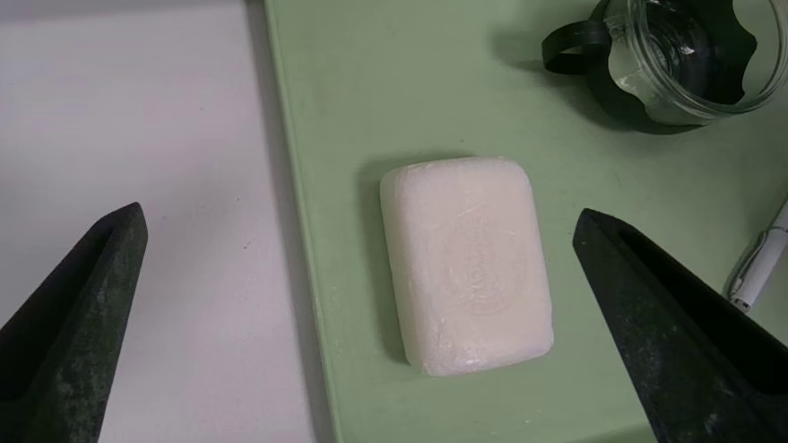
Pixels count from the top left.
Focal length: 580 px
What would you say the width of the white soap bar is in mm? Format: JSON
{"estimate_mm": 63}
